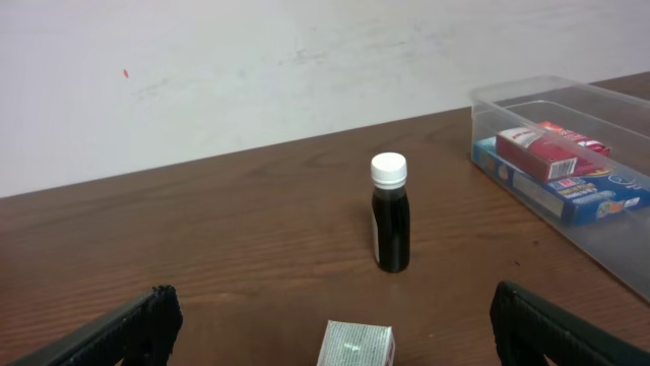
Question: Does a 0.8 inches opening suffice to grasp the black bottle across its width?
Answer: no

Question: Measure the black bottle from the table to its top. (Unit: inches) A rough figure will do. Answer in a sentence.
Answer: It stands 4 inches high.

